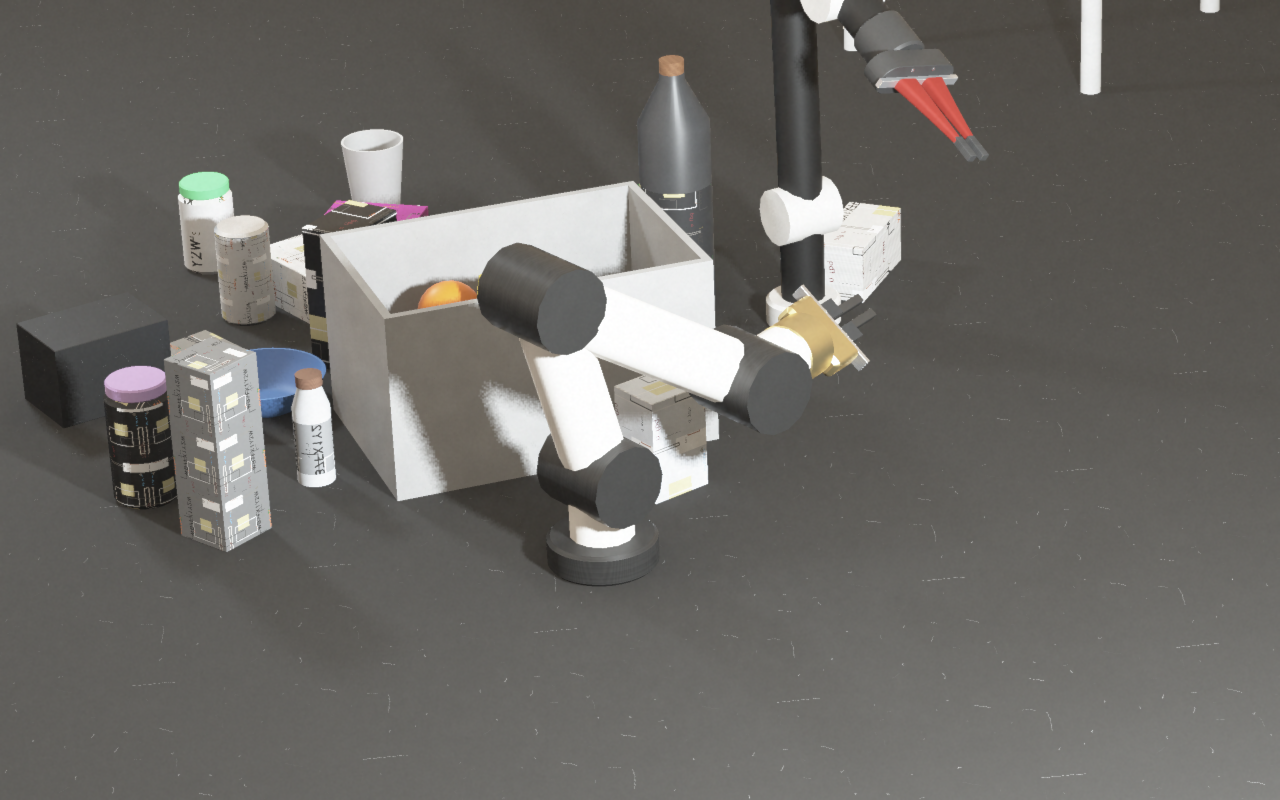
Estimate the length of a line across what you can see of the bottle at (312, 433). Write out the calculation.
Physical span ~ 13.7 cm
Edge pixels: (307, 368), (317, 486)
Apparent span = sqrt((317 - 307)**2 + (486 - 368)**2) = 118 px
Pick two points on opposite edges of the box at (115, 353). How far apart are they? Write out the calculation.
Physical span ~ 17.9 cm
Edge pixels: (23, 380), (169, 339)
Apparent span = sqrt((169 - 23)**2 + (380 - 339)**2) = 152 px
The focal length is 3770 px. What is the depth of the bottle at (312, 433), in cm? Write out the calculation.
Distance from the camera = focal length * physical span / apparent span = 3770 * 13.7 / 118 = 437.7 cm
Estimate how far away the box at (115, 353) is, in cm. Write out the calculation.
Distance from the camera = focal length * physical span / apparent span = 3770 * 17.9 / 152 = 444.0 cm
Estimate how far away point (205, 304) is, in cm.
467.2
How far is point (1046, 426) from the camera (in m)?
4.27
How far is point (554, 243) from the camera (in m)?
4.38
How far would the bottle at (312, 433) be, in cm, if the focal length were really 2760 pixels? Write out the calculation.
Distance from the camera = focal length * physical span / apparent span = 2760 * 13.7 / 118 = 320.4 cm
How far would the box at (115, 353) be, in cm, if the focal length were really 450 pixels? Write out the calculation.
Distance from the camera = focal length * physical span / apparent span = 450 * 17.9 / 152 = 53.0 cm
